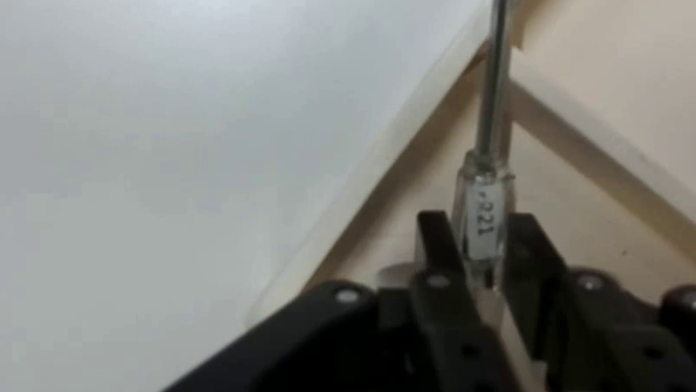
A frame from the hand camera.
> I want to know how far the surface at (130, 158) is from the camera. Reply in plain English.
Somewhere near 19.0 centimeters.
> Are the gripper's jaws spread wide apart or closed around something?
closed around something
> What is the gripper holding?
a screwdriver by its clear handle
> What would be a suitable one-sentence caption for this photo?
A black robotic gripper holds a clear-handled screwdriver over a pale wooden tray beside a white surface.
